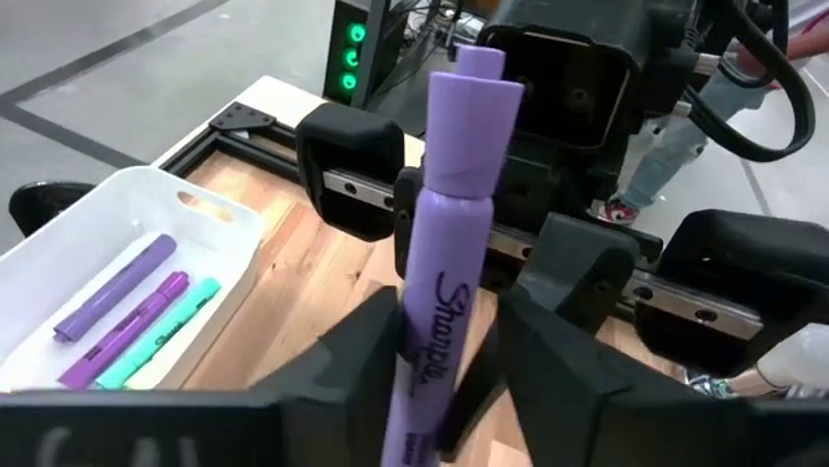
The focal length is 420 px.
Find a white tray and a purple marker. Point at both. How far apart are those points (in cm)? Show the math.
White tray: at (78, 226), depth ≈ 33.3 cm
Purple marker: at (447, 195), depth ≈ 8.4 cm
Difference in the image plane ≈ 27.9 cm
Depth difference = 33.3 - 8.4 = 24.9 cm
Distance = √(difference in the image plane² + depth difference²) = √(27.9² + 24.9²) = 37.4 cm
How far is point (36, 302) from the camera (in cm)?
32.0
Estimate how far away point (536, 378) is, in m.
0.082
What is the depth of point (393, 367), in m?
0.092
